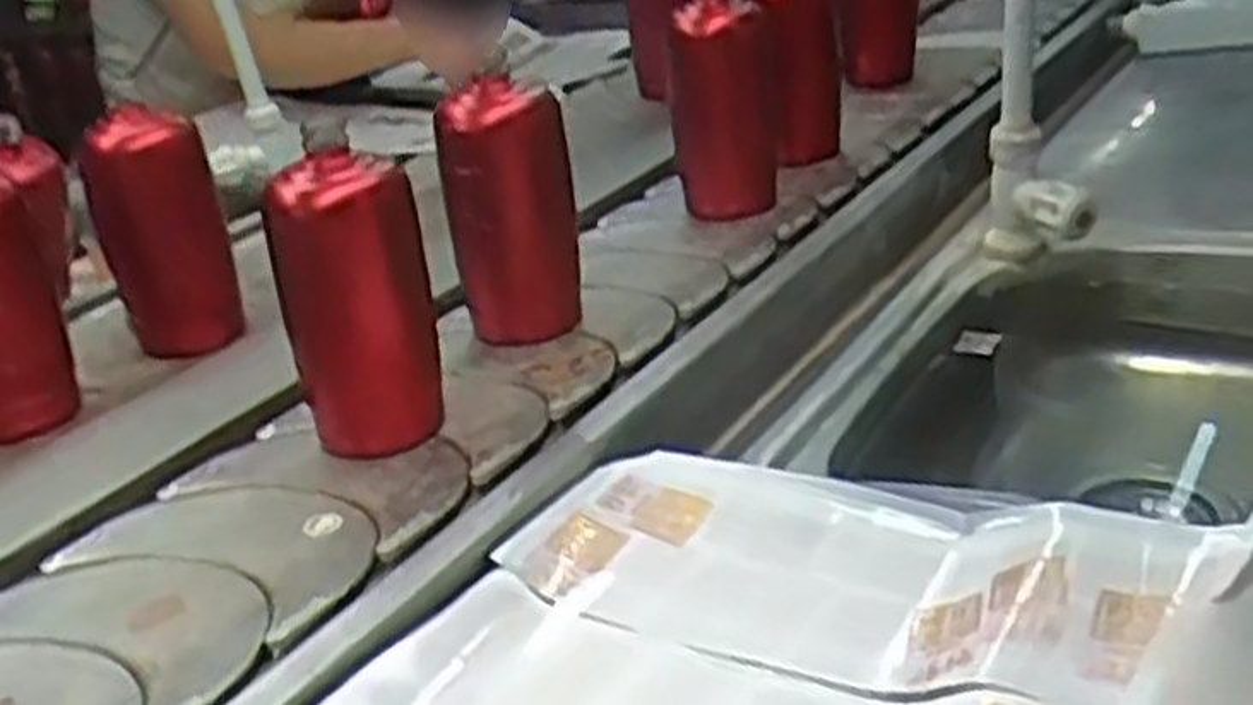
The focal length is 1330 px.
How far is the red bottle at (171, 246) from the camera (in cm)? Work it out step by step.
Endpoints: (123, 105), (198, 356)
Physical size ≈ 19.0 cm
Apparent size = √((198 − 123)² + (356 − 105)²) = 262 px
Depth = focal length × physical size / apparent size = 1330 × 19.0 / 262 = 96.5 cm
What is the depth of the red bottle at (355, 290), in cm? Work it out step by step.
Endpoints: (323, 122), (388, 457)
Physical size ≈ 20.1 cm
Apparent size = √((388 − 323)² + (457 − 122)²) = 341 px
Depth = focal length × physical size / apparent size = 1330 × 20.1 / 341 = 78.4 cm
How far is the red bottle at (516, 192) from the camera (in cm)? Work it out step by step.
Endpoints: (488, 71), (533, 344)
Physical size ≈ 19.1 cm
Apparent size = √((533 − 488)² + (344 − 71)²) = 277 px
Depth = focal length × physical size / apparent size = 1330 × 19.1 / 277 = 91.7 cm
